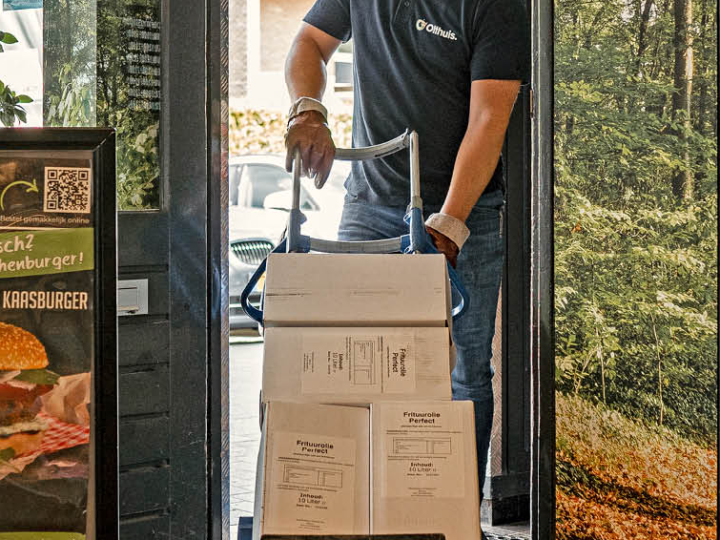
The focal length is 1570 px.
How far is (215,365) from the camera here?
13.3 feet

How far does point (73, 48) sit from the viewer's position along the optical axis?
3.80 m

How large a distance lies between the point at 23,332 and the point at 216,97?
1.21m

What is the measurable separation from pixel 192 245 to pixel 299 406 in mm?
931

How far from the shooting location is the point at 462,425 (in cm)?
315

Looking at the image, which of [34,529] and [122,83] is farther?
[122,83]

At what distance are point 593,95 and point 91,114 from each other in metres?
1.24

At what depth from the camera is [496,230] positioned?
4.13 m

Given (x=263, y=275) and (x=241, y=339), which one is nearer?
(x=263, y=275)

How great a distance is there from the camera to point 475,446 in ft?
10.3

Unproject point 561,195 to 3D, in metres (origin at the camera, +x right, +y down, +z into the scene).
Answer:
(0.44, -0.17, 3.47)

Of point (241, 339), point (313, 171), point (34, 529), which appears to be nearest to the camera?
point (34, 529)

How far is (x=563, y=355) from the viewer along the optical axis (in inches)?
137

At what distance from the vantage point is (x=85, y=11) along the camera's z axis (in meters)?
3.82

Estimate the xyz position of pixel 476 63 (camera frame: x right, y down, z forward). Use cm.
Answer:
(29, -52, 394)

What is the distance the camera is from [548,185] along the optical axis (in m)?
3.48

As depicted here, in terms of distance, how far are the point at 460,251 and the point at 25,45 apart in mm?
1156

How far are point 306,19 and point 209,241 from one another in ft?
2.21

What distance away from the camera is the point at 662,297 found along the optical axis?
10.9 ft

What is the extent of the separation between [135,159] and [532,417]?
46.4 inches

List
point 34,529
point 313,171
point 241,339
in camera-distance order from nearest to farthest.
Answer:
point 34,529
point 313,171
point 241,339

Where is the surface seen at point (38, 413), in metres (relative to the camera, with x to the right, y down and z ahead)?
(-0.61, 0.27, 3.02)

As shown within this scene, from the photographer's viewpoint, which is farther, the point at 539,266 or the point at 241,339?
the point at 241,339
